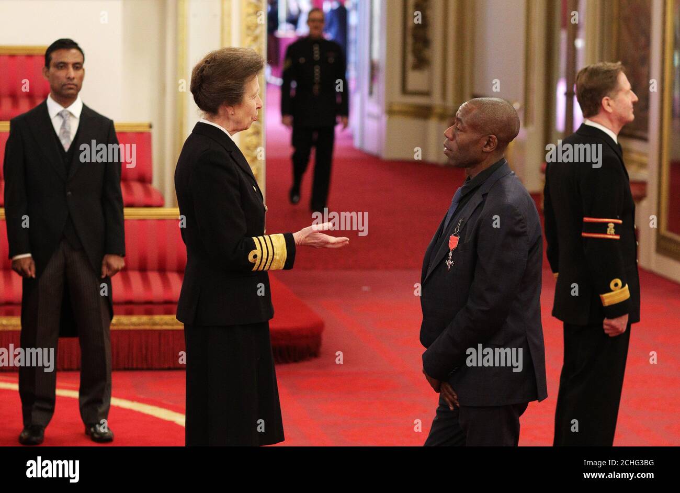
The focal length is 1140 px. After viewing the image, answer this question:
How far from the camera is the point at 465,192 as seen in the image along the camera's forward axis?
3109mm

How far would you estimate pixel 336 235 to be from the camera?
9.91 m

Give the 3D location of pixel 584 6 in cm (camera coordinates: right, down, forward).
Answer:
(282, -277, 1320)

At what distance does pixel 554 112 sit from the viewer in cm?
1243

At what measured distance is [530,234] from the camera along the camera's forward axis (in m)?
2.99

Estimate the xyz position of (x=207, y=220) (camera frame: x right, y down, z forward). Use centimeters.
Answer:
(-36, -7, 309)

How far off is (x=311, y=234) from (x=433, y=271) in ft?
1.20

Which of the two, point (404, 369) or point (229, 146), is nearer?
point (229, 146)

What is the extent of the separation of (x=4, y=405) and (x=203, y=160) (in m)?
2.65

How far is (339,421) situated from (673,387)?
5.75 ft

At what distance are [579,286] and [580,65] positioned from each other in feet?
36.7

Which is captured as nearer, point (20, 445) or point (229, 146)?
point (229, 146)

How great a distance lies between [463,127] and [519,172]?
31.8ft

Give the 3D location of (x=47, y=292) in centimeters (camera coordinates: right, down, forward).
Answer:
(-120, 19, 470)

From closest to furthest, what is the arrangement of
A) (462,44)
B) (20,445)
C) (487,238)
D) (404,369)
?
(487,238)
(20,445)
(404,369)
(462,44)

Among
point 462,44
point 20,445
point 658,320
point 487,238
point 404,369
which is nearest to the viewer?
point 487,238

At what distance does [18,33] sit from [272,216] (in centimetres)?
334

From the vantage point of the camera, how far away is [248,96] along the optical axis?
3.18 metres

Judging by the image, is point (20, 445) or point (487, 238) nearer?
point (487, 238)

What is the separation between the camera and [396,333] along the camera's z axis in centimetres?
677

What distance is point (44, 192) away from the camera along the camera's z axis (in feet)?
15.3

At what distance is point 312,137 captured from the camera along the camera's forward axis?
432 inches

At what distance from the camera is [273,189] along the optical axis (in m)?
12.6
